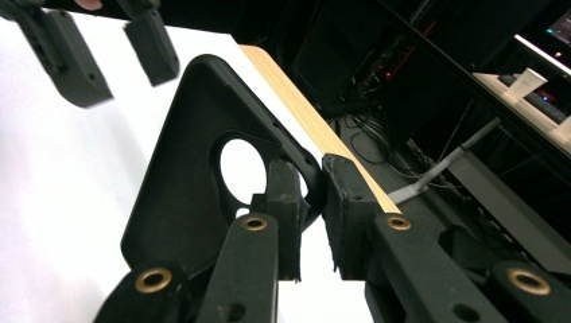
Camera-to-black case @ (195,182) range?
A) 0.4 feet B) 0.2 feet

A

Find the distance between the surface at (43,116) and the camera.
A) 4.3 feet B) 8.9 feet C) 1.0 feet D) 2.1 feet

C

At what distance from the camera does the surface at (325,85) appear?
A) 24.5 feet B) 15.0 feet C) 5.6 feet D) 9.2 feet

C

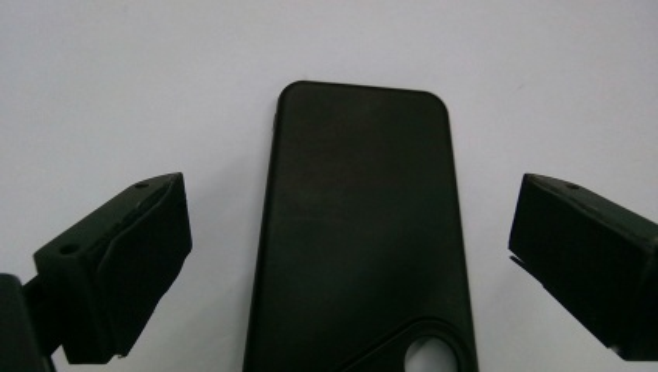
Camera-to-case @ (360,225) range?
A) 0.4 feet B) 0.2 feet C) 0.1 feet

A

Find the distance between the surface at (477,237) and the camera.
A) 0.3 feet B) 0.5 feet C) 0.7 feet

B

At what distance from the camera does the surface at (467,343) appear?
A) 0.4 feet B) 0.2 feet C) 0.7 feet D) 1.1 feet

A

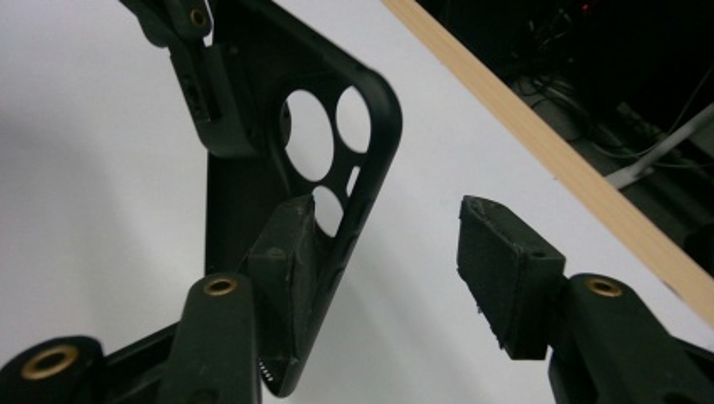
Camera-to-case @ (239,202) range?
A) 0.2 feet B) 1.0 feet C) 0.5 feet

C

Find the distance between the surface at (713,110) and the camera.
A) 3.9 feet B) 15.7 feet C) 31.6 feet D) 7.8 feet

A

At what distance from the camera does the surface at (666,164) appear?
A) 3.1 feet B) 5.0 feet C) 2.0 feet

B

